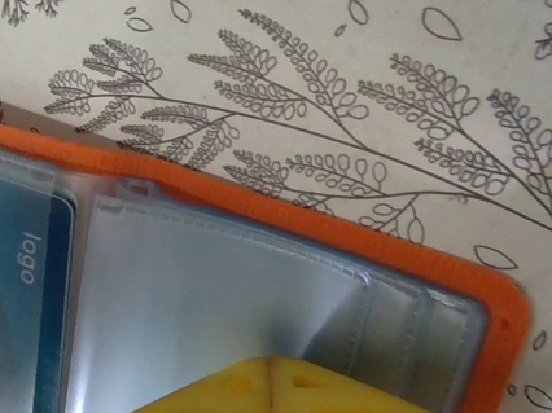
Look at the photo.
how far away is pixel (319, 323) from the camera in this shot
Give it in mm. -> approx. 89 mm
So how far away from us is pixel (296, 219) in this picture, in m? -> approx. 0.092 m
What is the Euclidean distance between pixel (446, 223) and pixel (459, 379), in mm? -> approx. 25 mm
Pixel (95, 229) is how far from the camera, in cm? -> approx. 9.8 cm
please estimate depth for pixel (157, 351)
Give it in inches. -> approx. 3.9 in
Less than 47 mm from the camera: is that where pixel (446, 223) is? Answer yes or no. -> no
